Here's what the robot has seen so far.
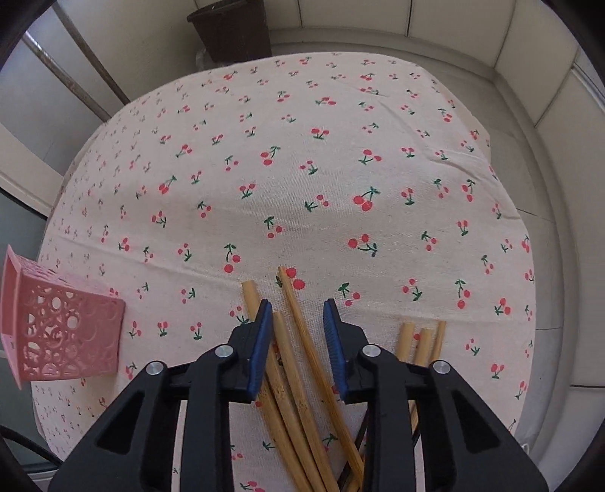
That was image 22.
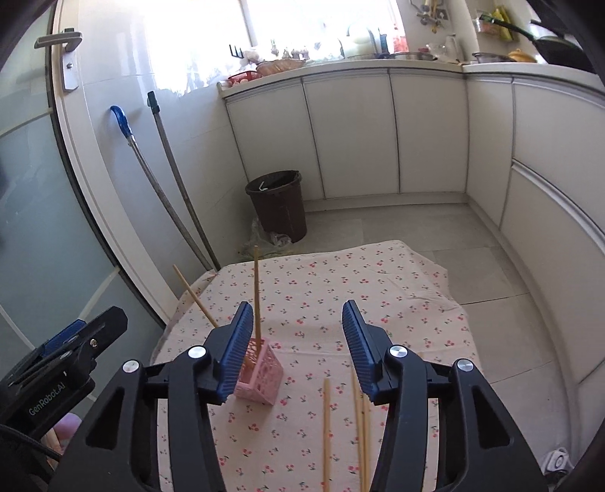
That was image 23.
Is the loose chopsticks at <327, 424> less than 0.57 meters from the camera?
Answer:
yes
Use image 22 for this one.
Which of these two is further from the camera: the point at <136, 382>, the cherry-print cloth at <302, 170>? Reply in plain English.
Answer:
The cherry-print cloth at <302, 170>, by depth.
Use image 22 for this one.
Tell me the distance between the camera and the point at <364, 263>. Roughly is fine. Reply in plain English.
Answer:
Roughly 0.13 meters.
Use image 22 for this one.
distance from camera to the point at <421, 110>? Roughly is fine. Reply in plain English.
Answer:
Maybe 0.16 meters.
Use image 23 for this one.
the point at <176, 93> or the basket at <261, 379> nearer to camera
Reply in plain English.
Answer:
That's the basket at <261, 379>.
